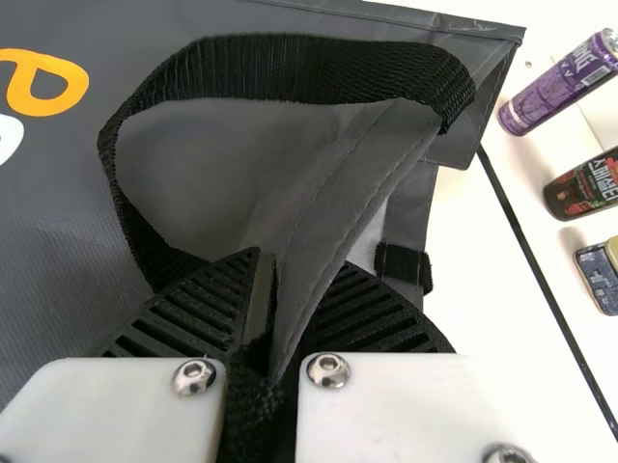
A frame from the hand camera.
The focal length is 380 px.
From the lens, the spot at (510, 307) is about 44.1 cm away.
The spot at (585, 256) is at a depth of 50.9 cm.
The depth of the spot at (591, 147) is 64.1 cm.
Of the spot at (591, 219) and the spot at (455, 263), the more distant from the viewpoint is the spot at (591, 219).
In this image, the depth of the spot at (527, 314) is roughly 44.7 cm.
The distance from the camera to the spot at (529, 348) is 42.9 cm.
